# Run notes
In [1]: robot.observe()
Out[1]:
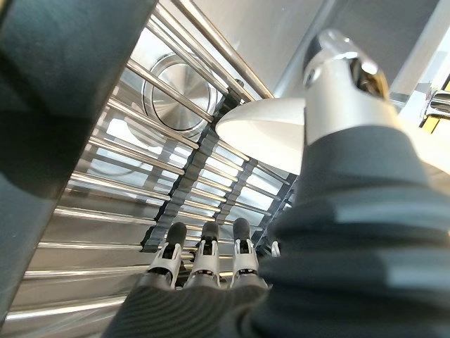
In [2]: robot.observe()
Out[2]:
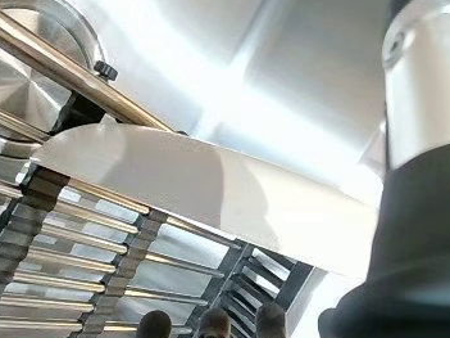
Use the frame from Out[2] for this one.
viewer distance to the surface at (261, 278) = 34.0cm
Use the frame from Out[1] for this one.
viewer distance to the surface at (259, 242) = 35.9cm
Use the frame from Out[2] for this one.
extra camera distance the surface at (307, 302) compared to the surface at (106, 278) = 5.0cm
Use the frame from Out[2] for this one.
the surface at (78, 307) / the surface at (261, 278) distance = 15.5cm
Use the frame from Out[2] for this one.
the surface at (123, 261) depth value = 26.0cm
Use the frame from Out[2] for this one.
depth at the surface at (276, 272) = 33.6cm
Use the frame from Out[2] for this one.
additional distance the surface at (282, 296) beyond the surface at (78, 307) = 6.2cm
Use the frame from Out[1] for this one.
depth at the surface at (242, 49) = 37.5cm
